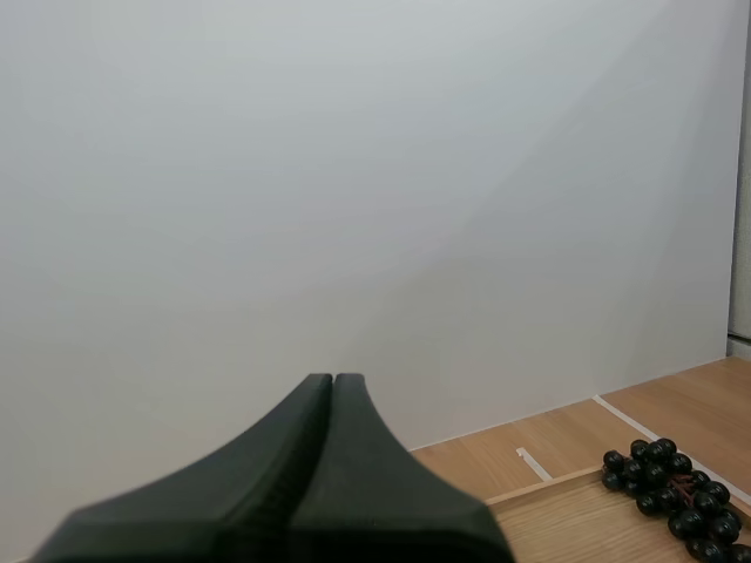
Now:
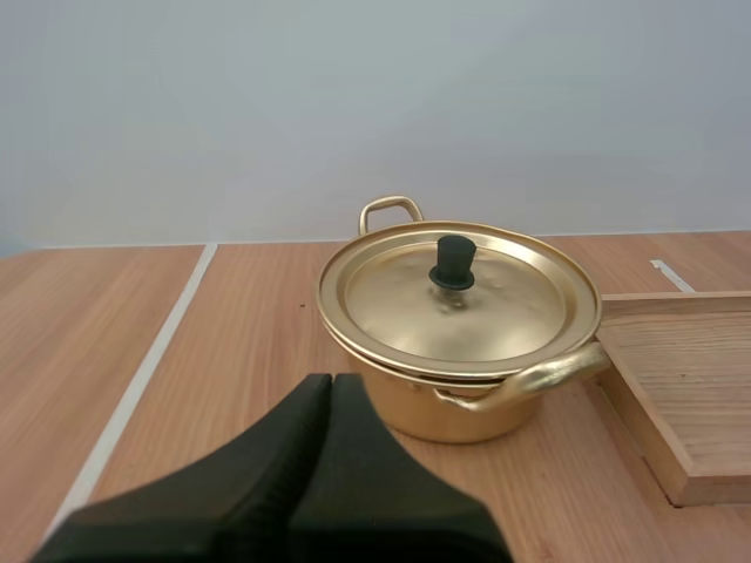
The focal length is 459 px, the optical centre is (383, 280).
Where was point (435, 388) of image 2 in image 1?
out of view
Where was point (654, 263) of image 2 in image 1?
[518, 452]
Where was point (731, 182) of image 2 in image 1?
[557, 374]
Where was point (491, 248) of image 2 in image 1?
hidden
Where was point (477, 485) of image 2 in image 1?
out of view
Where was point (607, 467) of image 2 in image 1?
out of view
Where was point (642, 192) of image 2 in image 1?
[499, 396]
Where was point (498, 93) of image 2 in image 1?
[376, 358]
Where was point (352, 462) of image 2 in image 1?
on the gripper
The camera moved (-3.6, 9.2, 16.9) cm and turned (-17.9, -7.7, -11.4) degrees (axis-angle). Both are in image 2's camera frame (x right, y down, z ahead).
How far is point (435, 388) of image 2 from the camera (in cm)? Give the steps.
Same point in image 1: out of view, so can't triangulate
Estimated depth ≈ 21.9 cm
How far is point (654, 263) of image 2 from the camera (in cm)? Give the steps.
Same point in image 1: (518, 452)
Lens distortion: small
Without the rotation = (518, 452) rotated by (17.9, 7.7, 11.4) degrees = (553, 334)
Disparity in x = 553 − 654 = -101 px
Pixels from centre = 553 − 383 = 170 px
Depth = (focal length × move right − pixels from centre × move ahead) ÷ disparity = (459 × (-3.6) − 170 × 16.9) ÷ (-101) = (-1652.4 − 2873) ÷ (-101) = -4525.4 ÷ (-101) = 44.8 cm
